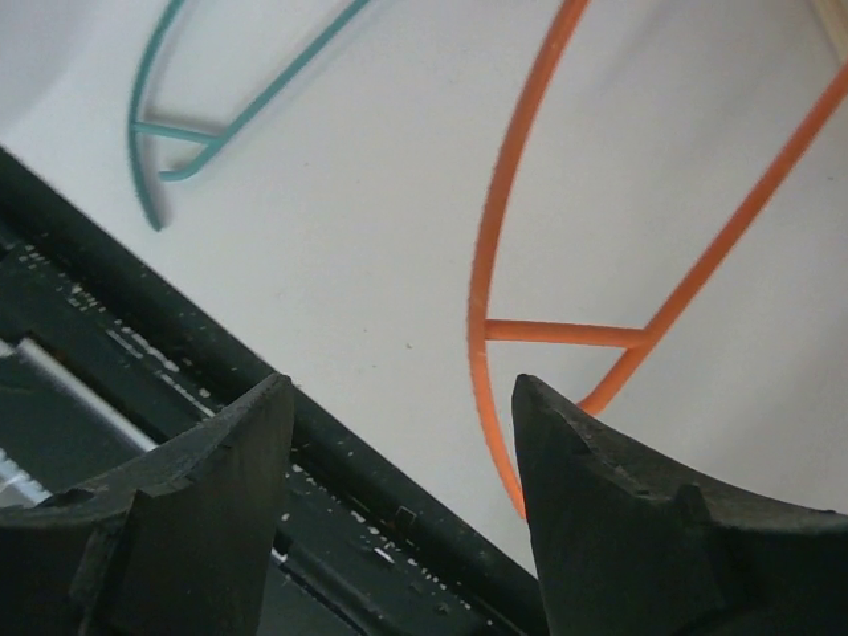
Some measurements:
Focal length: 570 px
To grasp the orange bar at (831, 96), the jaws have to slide right.
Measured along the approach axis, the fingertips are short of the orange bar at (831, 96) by 290 millimetres.
